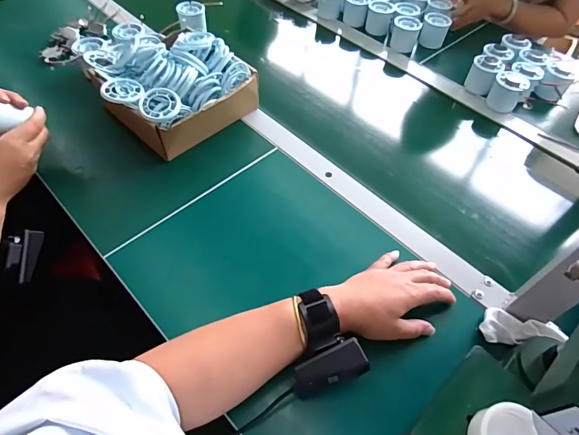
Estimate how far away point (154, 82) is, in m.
0.556
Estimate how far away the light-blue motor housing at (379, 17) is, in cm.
84.3
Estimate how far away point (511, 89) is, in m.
0.662
